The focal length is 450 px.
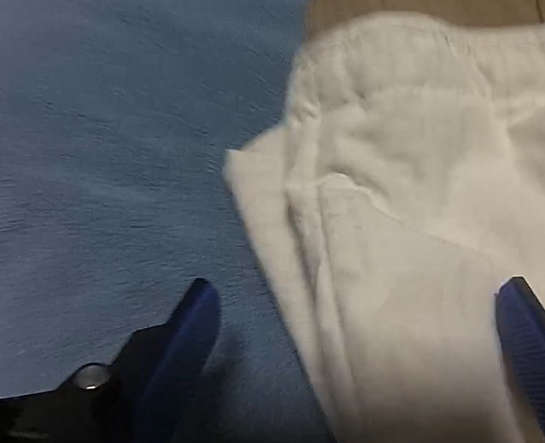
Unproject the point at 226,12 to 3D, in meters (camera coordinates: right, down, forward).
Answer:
(-0.026, -0.102, 0.206)

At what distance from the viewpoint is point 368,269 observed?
11.7 centimetres

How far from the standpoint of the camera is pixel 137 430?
7.3cm

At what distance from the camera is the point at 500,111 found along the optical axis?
0.13 m

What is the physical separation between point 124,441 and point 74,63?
6.52 inches

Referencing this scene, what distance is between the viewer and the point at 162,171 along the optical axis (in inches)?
6.19

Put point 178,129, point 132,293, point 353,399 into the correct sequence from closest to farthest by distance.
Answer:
point 353,399 < point 132,293 < point 178,129

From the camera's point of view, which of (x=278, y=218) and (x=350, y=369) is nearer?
(x=350, y=369)

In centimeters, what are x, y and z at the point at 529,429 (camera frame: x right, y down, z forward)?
(6.1, 5.5, 9.1)

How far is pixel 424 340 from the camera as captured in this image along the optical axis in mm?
107

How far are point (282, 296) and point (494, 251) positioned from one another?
0.206 feet

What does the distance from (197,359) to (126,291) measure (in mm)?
47

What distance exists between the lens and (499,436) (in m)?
0.09

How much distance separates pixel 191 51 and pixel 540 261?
160mm

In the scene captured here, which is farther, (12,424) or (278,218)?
(278,218)

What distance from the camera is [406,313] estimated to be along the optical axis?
0.11m

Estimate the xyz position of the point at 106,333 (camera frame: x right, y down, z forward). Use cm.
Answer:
(-5.2, 3.4, 12.9)

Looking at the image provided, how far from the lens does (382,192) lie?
0.418 feet

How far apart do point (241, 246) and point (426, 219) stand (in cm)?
5.7

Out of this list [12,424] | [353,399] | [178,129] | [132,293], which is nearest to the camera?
[12,424]

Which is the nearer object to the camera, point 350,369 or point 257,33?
point 350,369

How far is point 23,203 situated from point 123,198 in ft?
0.14

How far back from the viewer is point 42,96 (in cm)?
17.3
